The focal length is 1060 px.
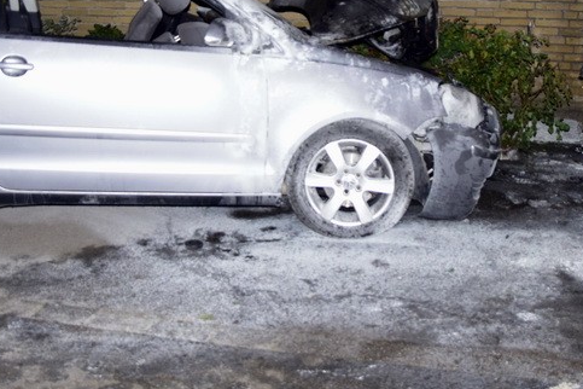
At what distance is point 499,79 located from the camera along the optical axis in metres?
8.44

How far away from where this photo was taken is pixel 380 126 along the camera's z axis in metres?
6.18

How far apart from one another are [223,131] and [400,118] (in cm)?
103

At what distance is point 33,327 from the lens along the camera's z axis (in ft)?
17.2

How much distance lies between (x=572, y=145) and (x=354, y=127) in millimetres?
3223

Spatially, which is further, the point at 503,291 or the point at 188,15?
the point at 188,15

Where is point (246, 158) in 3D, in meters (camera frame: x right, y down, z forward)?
(-0.26, -0.21, 6.13)

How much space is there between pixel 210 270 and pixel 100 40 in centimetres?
144

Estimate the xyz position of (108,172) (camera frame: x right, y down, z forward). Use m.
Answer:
(-1.04, -0.13, 6.07)

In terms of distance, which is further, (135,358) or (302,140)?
(302,140)

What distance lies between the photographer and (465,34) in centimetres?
885

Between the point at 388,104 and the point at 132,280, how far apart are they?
177cm

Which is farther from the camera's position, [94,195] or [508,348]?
[94,195]

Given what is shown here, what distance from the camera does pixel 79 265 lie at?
606 centimetres

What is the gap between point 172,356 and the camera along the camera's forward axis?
16.2ft

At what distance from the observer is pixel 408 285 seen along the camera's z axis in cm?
575

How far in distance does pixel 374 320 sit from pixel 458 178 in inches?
56.1

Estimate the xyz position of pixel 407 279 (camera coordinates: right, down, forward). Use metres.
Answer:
(0.64, 0.46, 5.84)

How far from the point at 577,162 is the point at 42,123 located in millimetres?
4302

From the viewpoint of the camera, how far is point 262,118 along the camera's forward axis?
609cm

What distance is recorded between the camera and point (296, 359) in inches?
193
